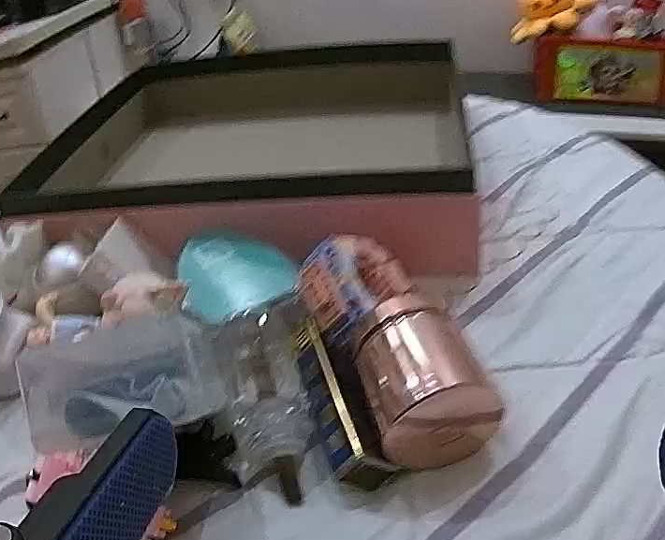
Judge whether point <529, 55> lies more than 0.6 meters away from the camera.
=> yes
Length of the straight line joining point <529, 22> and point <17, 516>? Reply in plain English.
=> Estimated: 1.349 meters.
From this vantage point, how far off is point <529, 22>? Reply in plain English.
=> 1.206 meters or so.
